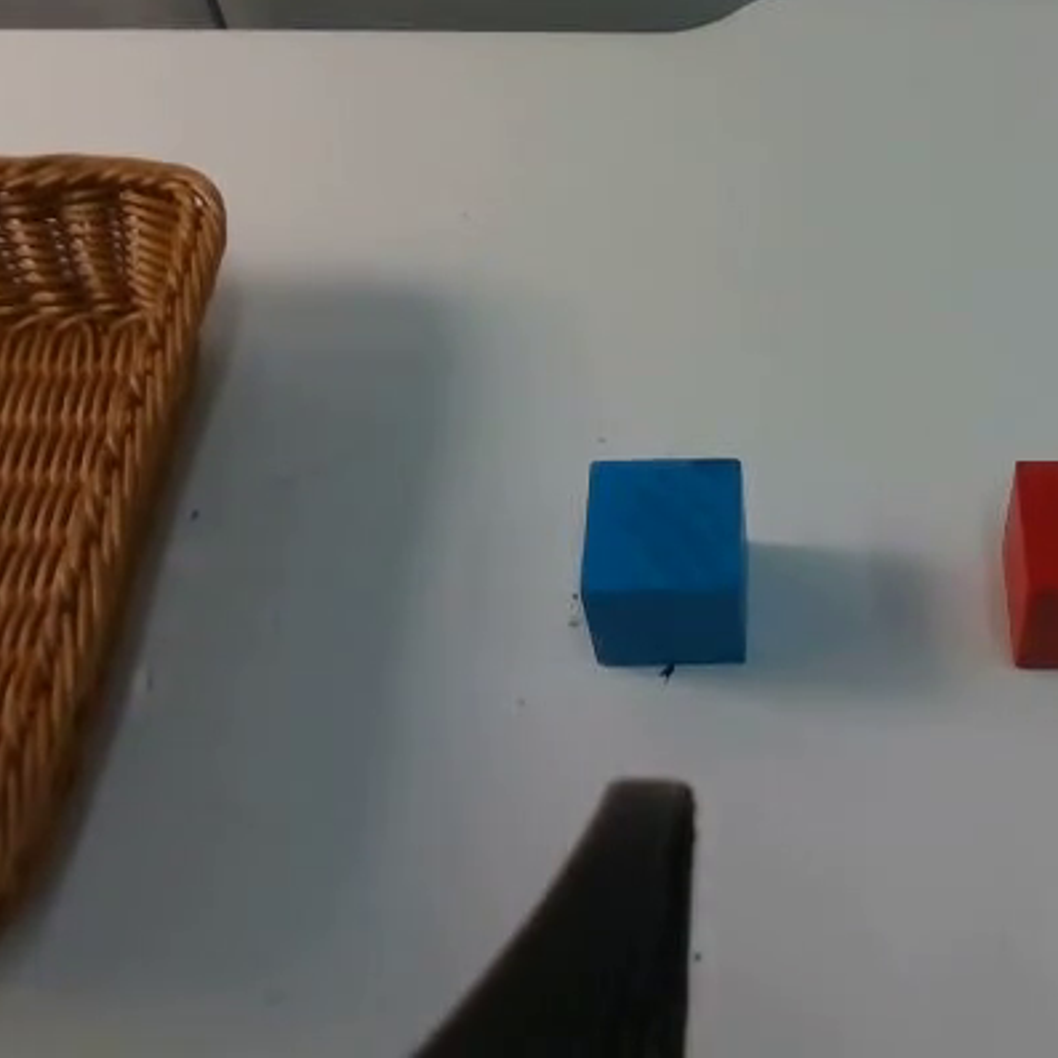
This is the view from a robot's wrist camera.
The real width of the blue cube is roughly 5.0 cm.
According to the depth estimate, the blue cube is 49.9 cm from the camera.
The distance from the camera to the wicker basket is 60.1 cm.
